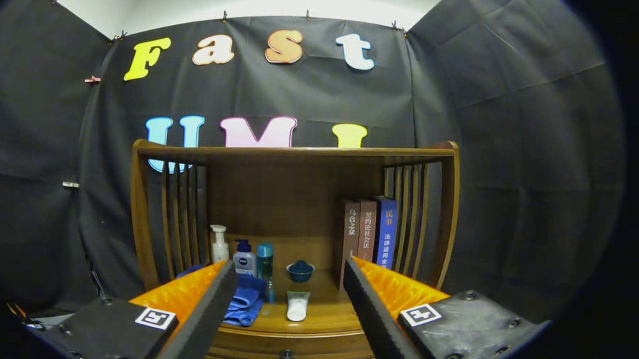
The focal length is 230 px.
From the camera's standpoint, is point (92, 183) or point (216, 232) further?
point (92, 183)

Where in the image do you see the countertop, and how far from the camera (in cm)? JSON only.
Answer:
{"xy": [327, 315], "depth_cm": 41.4}

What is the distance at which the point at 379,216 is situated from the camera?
0.529 meters

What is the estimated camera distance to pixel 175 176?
453mm

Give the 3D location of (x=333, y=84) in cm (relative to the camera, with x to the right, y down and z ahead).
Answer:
(8.3, -55.0, 110.7)

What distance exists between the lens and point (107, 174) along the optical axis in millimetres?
842

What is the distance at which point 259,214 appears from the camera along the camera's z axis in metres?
0.668

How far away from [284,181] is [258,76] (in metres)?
0.733

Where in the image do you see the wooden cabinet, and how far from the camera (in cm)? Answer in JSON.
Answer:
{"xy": [294, 212], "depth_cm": 67.6}

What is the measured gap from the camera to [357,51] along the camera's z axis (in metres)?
1.175

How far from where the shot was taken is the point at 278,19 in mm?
1141

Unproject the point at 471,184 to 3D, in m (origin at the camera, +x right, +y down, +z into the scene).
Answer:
(0.636, 0.038, 0.833)

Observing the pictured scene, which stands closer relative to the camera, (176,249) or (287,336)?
(287,336)

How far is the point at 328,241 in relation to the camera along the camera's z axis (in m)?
0.682

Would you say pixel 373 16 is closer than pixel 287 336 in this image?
No

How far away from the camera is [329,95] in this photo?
1.093m

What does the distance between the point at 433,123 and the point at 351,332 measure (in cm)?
112.7

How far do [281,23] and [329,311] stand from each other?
1.613 meters

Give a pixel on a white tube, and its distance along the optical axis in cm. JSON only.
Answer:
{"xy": [297, 305], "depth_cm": 42.3}

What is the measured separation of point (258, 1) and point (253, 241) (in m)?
1.834
